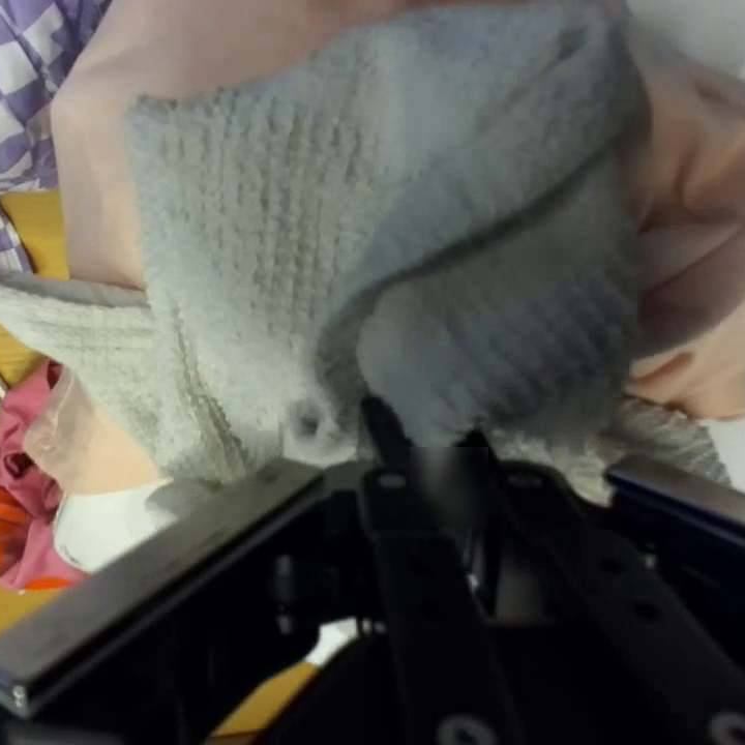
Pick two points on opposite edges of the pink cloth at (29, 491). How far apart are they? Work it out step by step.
Real size ~ 12.2 cm
Edges: (17, 385), (40, 588)
Size in the image = sqrt((40 - 17)**2 + (588 - 385)**2) = 204 px
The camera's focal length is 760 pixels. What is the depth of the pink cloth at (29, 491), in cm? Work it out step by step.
Distance from the camera = focal length * real size / size in the image = 760 * 12.2 / 204 = 45.5 cm
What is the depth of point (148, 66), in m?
0.19
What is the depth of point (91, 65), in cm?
20.6
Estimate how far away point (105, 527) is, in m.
0.31
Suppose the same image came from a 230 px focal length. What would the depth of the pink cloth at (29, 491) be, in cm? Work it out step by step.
Distance from the camera = focal length * real size / size in the image = 230 * 12.2 / 204 = 13.8 cm
